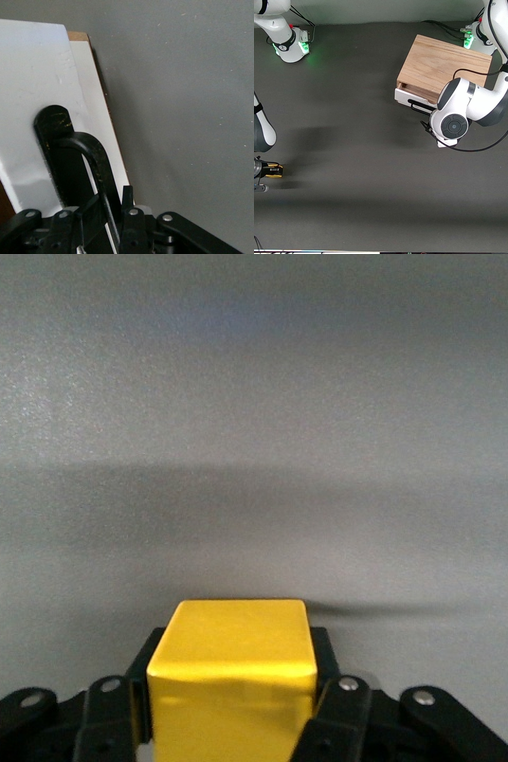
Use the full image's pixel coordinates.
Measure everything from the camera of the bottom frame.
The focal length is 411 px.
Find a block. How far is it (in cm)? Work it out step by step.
Pixel: (232, 679)
Edges: (147, 680), (316, 680)
Apparent size = 316 − 147 = 169 px
Actual size ≈ 4.7 cm
Depth = focal length × actual size / apparent size = 411 × 4.7 / 169 = 11.4 cm
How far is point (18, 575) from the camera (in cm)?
16.0
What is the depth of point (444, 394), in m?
0.149
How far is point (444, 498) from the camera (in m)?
0.155
